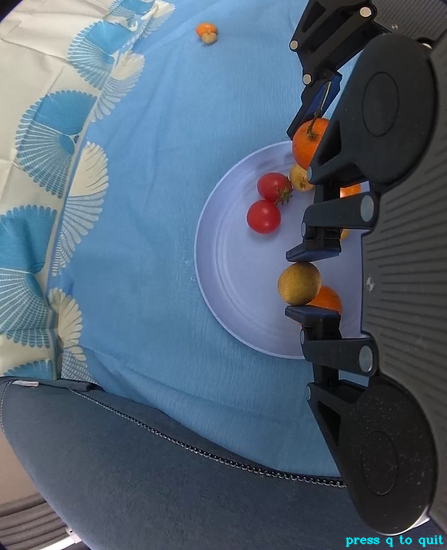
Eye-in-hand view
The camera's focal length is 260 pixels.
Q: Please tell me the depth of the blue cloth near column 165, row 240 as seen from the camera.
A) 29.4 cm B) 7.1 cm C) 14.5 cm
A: A
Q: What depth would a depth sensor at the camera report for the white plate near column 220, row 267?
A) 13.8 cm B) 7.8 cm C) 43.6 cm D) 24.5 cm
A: D
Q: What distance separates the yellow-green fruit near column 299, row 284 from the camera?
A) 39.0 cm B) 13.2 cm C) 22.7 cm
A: B
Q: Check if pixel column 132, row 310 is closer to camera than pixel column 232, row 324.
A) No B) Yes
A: A
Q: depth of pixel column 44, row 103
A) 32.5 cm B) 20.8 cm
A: A
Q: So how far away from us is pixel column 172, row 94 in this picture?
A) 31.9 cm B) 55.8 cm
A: A
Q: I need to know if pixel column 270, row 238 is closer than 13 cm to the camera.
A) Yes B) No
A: B
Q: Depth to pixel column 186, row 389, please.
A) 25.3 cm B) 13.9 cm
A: A
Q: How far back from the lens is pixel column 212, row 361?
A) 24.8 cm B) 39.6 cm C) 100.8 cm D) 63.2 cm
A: A
